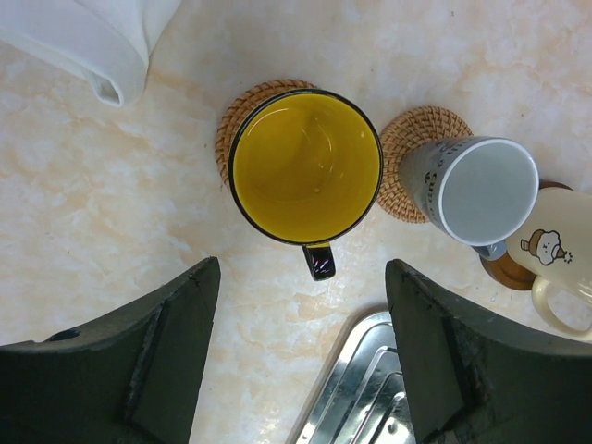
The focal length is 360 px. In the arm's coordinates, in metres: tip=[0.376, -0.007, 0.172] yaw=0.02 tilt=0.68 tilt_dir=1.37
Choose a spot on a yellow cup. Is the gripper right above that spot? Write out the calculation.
Yellow cup: pixel (305, 166)
Where the gripper would land: (284, 231)
Offset right in the picture ≈ 0.027 m
Offset up in the picture ≈ 0.034 m
Picture right, in the arm's axes = (cos(yaw), sin(yaw)) = (cos(0.02), sin(0.02)) = (1.000, 0.020)
Picture up, in the arm's axes = (-sin(yaw), cos(yaw)) = (-0.020, 1.000)
Move = offset right × picture right + offset up × picture up = 0.027 × (1.000, 0.020) + 0.034 × (-0.020, 1.000) = (0.026, 0.035) m
Target = tip + move = (0.376, -0.007) + (0.026, 0.035) = (0.402, 0.028) m
Distance to move = √(0.026² + 0.035²) = 0.044 m
Lined up (within 0.02 m)? 0.044 ≥ 0.02, so no
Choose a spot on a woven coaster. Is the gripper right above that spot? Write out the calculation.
Woven coaster: pixel (422, 125)
Where the gripper would land: (284, 231)
Offset right in the picture ≈ 0.125 m
Offset up in the picture ≈ 0.066 m
Picture right, in the arm's axes = (cos(yaw), sin(yaw)) = (cos(0.02), sin(0.02)) = (1.000, 0.020)
Picture up, in the arm's axes = (-sin(yaw), cos(yaw)) = (-0.020, 1.000)
Move = offset right × picture right + offset up × picture up = 0.125 × (1.000, 0.020) + 0.066 × (-0.020, 1.000) = (0.124, 0.069) m
Target = tip + move = (0.376, -0.007) + (0.124, 0.069) = (0.500, 0.062) m
Distance to move = √(0.124² + 0.069²) = 0.142 m
Lined up (within 0.02 m)? 0.142 ≥ 0.02, so no
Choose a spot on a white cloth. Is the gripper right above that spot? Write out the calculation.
White cloth: pixel (102, 41)
Where the gripper would land: (284, 231)
Offset right in the picture ≈ -0.105 m
Offset up in the picture ≈ 0.114 m
Picture right, in the arm's axes = (cos(yaw), sin(yaw)) = (cos(0.02), sin(0.02)) = (1.000, 0.020)
Picture up, in the arm's axes = (-sin(yaw), cos(yaw)) = (-0.020, 1.000)
Move = offset right × picture right + offset up × picture up = -0.105 × (1.000, 0.020) + 0.114 × (-0.020, 1.000) = (-0.107, 0.112) m
Target = tip + move = (0.376, -0.007) + (-0.107, 0.112) = (0.269, 0.105) m
Distance to move = √((-0.107)² + 0.112²) = 0.155 m
Lined up (within 0.02 m)? 0.155 ≥ 0.02, so no
